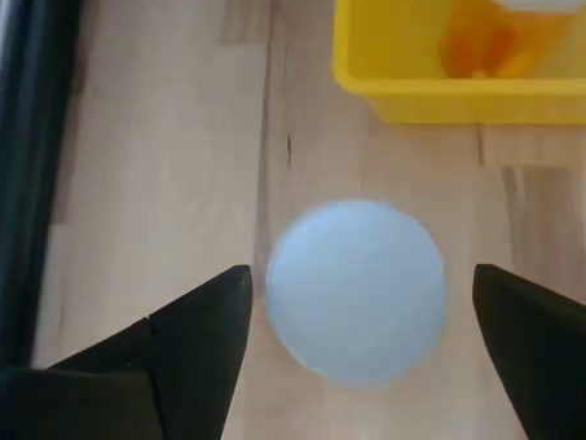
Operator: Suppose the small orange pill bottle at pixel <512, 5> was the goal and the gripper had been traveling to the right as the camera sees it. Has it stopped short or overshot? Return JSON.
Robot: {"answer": "stopped short"}
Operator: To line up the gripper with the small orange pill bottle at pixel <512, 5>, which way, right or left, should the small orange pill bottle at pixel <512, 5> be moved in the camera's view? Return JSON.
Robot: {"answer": "left"}
